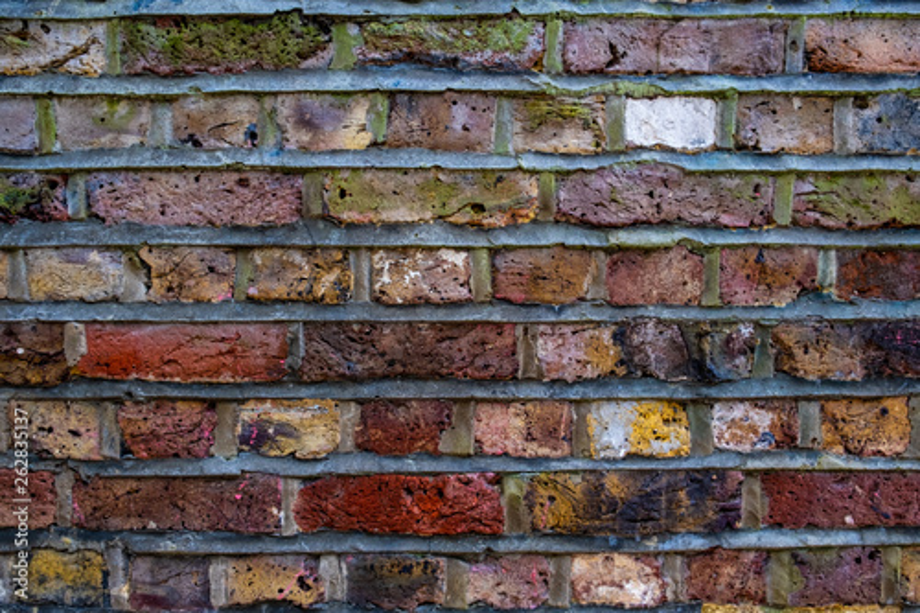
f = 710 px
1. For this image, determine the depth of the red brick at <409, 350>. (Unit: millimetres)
718 mm
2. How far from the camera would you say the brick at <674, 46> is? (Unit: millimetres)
711 mm
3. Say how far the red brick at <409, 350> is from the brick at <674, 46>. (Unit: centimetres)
40.6 cm
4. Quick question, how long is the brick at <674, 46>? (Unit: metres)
0.220 m
